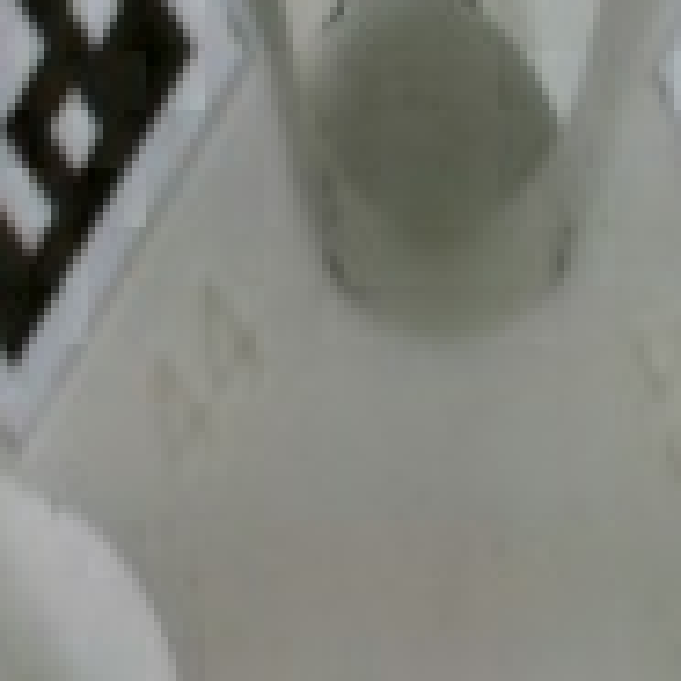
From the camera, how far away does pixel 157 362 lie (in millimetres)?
86

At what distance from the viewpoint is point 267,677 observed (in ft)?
0.302

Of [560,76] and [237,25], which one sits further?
[560,76]

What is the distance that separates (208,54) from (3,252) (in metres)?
0.017

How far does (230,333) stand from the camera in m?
0.085

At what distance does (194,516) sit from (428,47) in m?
0.047

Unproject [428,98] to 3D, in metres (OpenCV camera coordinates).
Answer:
(0.009, -0.014, 0.118)

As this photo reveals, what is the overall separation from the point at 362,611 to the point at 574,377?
0.063ft

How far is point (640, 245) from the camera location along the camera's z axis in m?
0.083

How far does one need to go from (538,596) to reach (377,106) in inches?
1.52

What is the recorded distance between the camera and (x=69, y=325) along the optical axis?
8.6 cm

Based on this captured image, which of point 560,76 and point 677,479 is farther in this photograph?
point 560,76

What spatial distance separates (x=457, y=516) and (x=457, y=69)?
0.041 meters

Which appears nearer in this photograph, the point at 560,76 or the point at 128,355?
the point at 128,355

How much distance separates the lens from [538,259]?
0.088m

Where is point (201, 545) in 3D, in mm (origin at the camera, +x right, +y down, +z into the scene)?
(-11, 9, 90)

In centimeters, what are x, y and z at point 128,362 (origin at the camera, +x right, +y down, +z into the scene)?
(-1.6, 0.1, 8.6)

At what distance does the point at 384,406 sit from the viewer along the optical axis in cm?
8.6

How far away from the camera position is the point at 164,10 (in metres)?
0.080

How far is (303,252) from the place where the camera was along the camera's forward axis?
3.28 inches

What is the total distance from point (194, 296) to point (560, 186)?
2.9 cm
